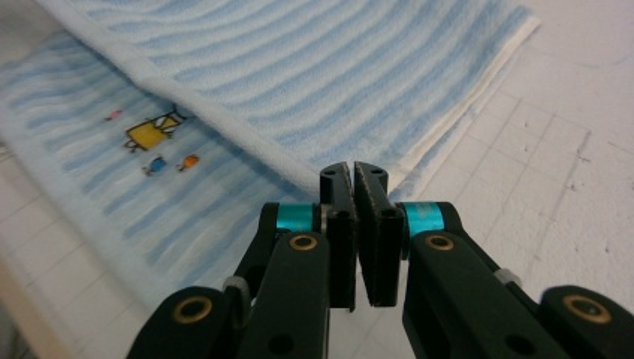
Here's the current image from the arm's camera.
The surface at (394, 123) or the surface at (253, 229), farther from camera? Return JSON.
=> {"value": "surface at (394, 123)"}
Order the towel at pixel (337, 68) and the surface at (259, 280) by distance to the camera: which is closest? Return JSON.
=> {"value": "surface at (259, 280)"}
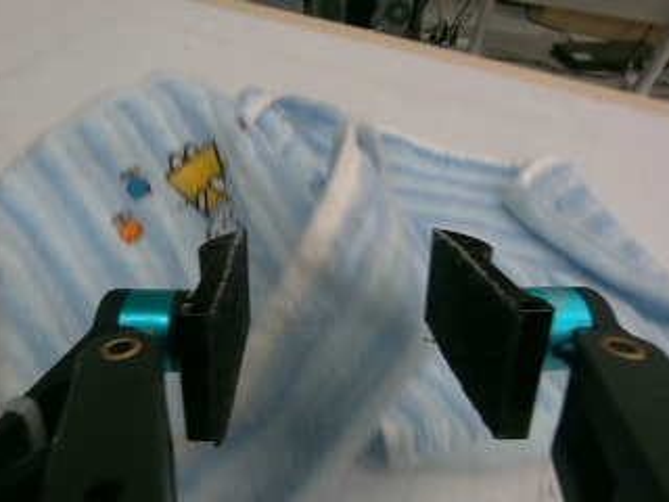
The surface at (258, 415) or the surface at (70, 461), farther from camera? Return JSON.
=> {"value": "surface at (258, 415)"}
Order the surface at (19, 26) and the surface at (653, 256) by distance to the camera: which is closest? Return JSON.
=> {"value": "surface at (653, 256)"}
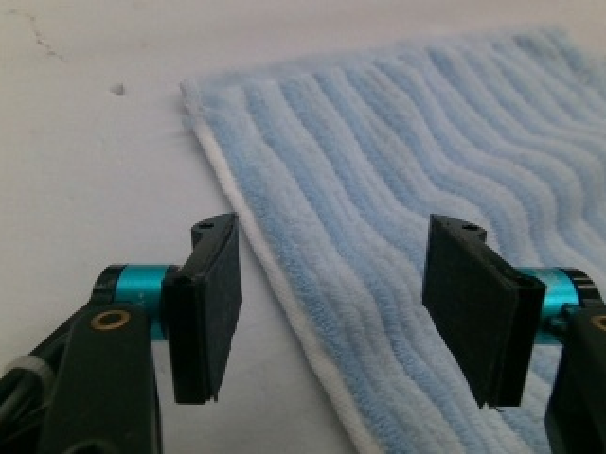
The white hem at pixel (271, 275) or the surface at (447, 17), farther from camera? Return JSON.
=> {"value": "surface at (447, 17)"}
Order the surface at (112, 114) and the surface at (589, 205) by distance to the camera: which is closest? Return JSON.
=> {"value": "surface at (112, 114)"}
